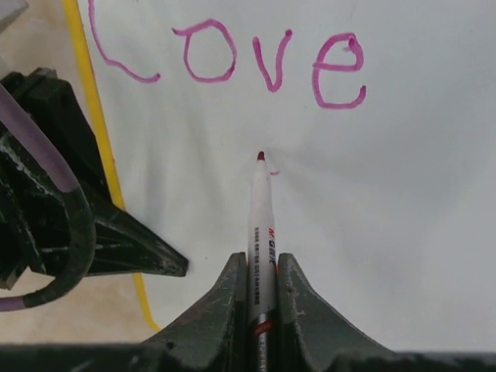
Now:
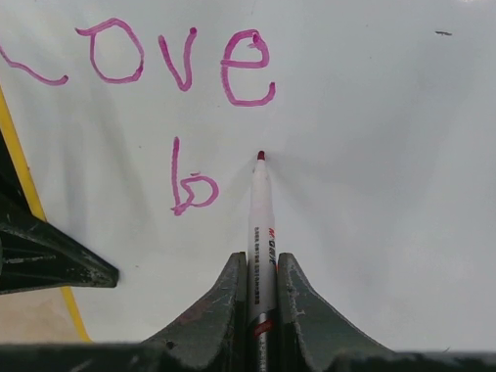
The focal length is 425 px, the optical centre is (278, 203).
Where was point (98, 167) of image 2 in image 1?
[179, 162]
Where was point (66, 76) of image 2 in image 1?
[158, 74]
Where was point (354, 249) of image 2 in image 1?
[428, 255]
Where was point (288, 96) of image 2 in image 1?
[377, 100]
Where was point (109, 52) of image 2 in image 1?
[202, 52]
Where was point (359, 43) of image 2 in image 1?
[460, 49]
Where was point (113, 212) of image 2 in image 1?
[190, 206]
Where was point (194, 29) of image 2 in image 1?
[289, 32]
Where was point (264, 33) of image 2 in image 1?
[361, 37]
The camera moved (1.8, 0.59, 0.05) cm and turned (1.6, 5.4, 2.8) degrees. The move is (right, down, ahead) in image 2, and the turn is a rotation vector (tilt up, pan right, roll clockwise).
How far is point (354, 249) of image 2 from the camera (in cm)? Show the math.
In image 1: (428, 255)
Lens distortion: small
Without the rotation = (428, 255) rotated by (-1.6, -5.4, -2.8) degrees = (387, 259)
Shift in x = 387 - 354 = 33 px
Pixels from centre = 387 - 278 = 109 px
Depth = (focal length * move right - pixels from centre * move ahead) / shift = (425 * 1.8 - 109 * 0.05) / 33 = (765 - 5.45) / 33 = 759.55 / 33 = 23.0 cm
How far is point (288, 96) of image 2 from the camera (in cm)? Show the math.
In image 1: (377, 100)
Lens distortion: small
Without the rotation = (377, 100) rotated by (-1.6, -5.4, -2.8) degrees = (330, 110)
Shift in x = 330 - 288 = 42 px
Pixels from centre = 330 - 278 = 52 px
Depth = (focal length * move right - pixels from centre * move ahead) / shift = (425 * 1.8 - 52 * 0.05) / 42 = (765 - 2.6) / 42 = 762.4 / 42 = 18.2 cm
